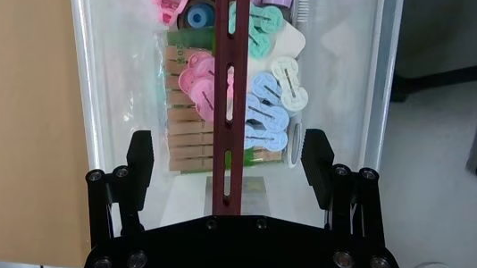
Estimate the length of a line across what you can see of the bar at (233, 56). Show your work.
Actual span ≈ 1.8 cm
Edges: (213, 56), (246, 56)
Span in the image = 246 - 213 = 33 px
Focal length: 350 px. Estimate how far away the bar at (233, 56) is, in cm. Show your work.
Depth = focal length × actual span / span in the image = 350 × 1.8 / 33 = 19.1 cm
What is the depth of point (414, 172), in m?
0.986
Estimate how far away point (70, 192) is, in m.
0.478
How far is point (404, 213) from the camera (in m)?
1.027
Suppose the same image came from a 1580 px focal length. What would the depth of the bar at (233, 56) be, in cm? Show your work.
Depth = focal length × actual span / span in the image = 1580 × 1.8 / 33 = 86.2 cm
